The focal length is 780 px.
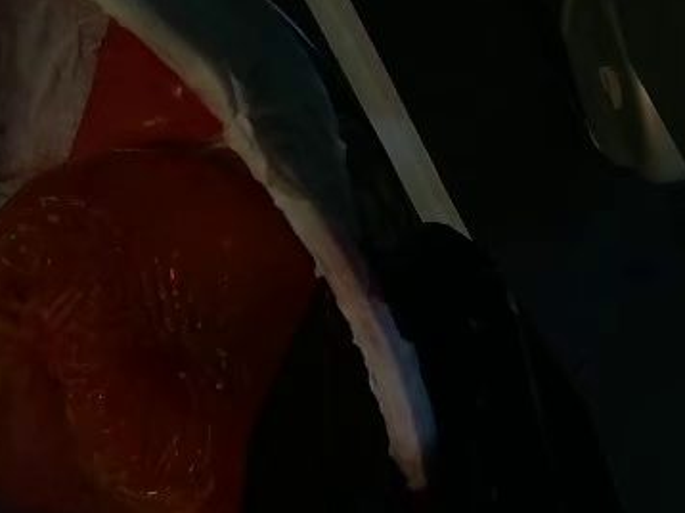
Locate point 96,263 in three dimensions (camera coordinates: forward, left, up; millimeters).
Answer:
(120, 37, -1)

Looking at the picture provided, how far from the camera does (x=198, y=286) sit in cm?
11.6

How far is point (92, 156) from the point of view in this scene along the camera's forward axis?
0.128 m

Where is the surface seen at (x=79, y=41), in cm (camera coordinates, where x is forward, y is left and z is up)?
(12.0, 4.1, 3.4)

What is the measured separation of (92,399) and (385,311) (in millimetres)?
74

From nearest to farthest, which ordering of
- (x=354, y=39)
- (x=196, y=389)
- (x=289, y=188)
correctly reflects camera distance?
(x=289, y=188)
(x=196, y=389)
(x=354, y=39)

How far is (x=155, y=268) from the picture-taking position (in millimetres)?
117

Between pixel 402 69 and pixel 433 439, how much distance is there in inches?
22.76

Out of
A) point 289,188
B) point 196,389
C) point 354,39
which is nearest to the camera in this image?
point 289,188

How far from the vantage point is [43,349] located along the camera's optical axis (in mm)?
125

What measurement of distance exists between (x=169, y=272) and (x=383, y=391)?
61 mm

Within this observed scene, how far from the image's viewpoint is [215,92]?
63mm

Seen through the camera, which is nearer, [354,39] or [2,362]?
[2,362]

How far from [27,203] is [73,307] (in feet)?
0.061

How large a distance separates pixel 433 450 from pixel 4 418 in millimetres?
92

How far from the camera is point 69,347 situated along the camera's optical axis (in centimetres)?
12.2

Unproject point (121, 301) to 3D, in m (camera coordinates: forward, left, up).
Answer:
(0.118, 0.033, -0.007)

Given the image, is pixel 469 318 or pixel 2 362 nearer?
pixel 469 318

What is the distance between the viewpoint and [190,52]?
0.201ft

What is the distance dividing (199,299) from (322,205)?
58 millimetres

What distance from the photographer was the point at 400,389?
0.064m

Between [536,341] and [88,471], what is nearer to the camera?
[536,341]

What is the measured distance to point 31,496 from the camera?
140mm
